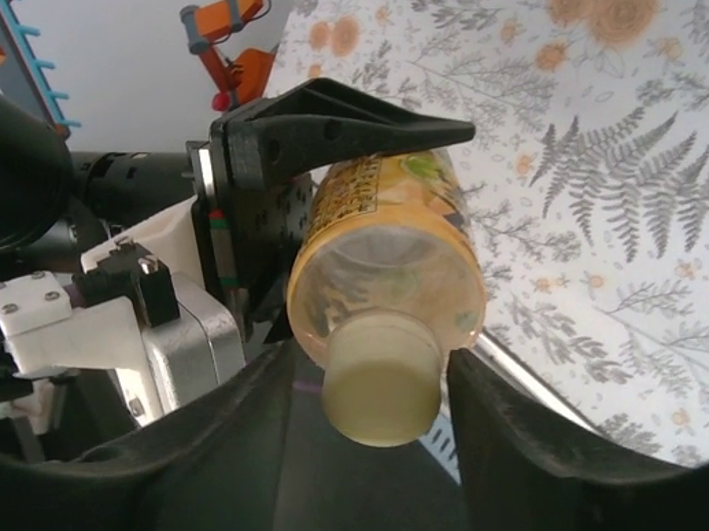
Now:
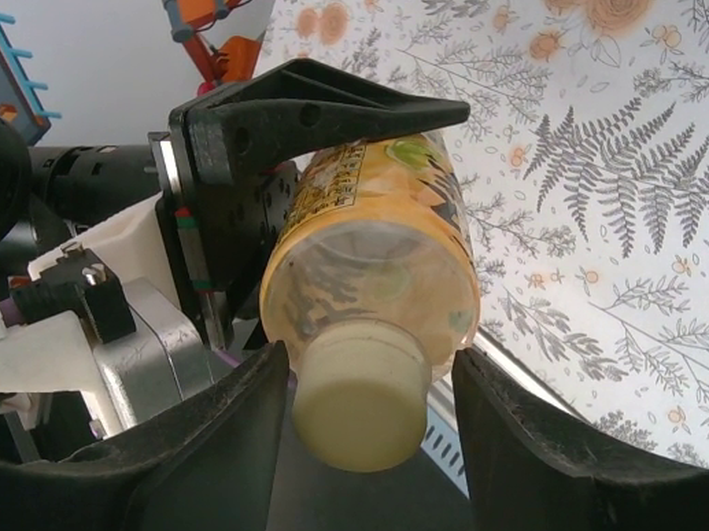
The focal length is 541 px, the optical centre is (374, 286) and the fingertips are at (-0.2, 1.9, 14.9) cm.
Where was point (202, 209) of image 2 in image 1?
[234, 212]
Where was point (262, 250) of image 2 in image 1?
[280, 253]
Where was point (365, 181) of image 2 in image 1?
[383, 191]
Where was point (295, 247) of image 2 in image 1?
[321, 248]
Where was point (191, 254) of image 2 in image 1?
[221, 253]
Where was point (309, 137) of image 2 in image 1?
[331, 150]
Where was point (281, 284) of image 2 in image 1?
[305, 282]
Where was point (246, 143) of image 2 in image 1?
[277, 153]
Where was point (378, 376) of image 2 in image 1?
[400, 358]
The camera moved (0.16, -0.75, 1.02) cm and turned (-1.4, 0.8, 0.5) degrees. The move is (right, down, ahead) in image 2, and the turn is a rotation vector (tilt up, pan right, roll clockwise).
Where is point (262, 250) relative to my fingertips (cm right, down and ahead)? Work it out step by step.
In image 1: (280, 253)
Lens distortion: small, but the point shifts too little to triangulate reliably
Depth ≈ 21.2 cm
Right of the camera = (x - centre x) · depth / focal length = (262 - 374) · 21.2 / 541 = -4.4 cm
Down from the camera = (y - centre y) · depth / focal length = (250 - 286) · 21.2 / 541 = -1.4 cm
Offset = (right, down, depth) - fingertips = (-4.4, -1.4, 21.2) - (-0.2, 1.9, 14.9) = (-4.2, -3.3, 6.3) cm
Between the fingers? no
